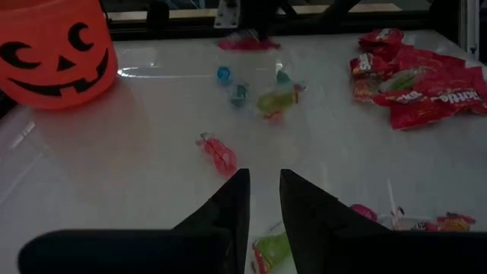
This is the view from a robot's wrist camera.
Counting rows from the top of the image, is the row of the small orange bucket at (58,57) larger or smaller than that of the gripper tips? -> Smaller
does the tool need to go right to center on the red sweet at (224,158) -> No
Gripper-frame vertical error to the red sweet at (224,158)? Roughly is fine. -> Down 0.05 m
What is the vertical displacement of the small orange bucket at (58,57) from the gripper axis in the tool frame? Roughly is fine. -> Up 0.05 m
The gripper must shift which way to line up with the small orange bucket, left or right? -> Left
